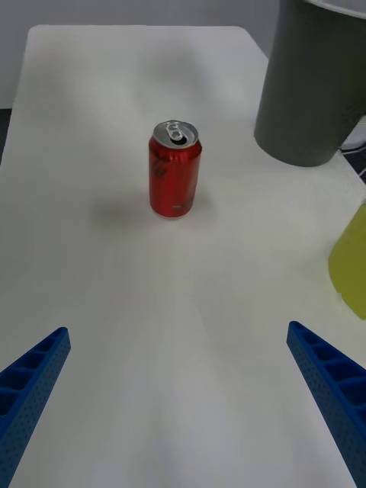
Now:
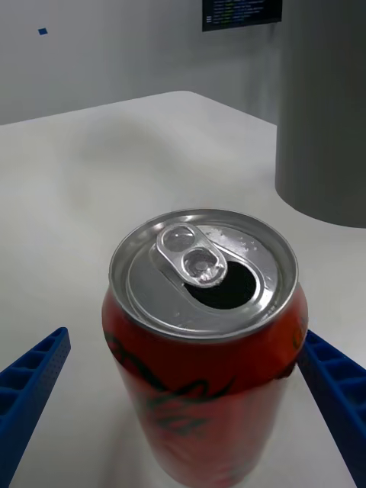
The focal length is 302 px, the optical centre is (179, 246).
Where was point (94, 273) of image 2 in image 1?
[142, 145]
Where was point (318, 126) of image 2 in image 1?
[275, 99]
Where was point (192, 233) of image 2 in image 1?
[176, 127]
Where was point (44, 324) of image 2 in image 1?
[116, 159]
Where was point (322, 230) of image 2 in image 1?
[265, 158]
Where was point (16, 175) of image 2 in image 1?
[104, 75]
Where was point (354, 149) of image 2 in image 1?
[287, 117]
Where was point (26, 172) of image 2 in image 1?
[111, 75]
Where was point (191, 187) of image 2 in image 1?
[208, 114]
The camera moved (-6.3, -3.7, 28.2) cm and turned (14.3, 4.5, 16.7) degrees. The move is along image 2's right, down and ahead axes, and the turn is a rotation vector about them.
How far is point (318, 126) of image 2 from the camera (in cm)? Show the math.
Same point in image 1: (275, 99)
Lens distortion: small
Without the rotation = (275, 99) rotated by (-14.3, -4.5, -16.7) degrees = (211, 169)
Parallax in x = 211 - 318 = -107 px
Pixels from centre = 211 - 179 = 32 px
Depth = (focal length · move right - pixels from centre · move ahead) / parallax = (302 · (-6.3) - 32 · 28.2) / (-107) = (-1902.6 - 902.4) / (-107) = -2805 / (-107) = 26.2 cm
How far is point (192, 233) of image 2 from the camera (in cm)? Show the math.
Same point in image 1: (176, 127)
Lens distortion: small
Without the rotation = (176, 127) rotated by (-14.3, -4.5, -16.7) degrees = (132, 215)
Parallax in x = 132 - 192 = -60 px
Pixels from centre = 132 - 179 = -47 px
Depth = (focal length · move right - pixels from centre · move ahead) / parallax = (302 · (-6.3) - (-47) · 28.2) / (-60) = (-1902.6 - (-1325.4)) / (-60) = -577.2 / (-60) = 9.6 cm
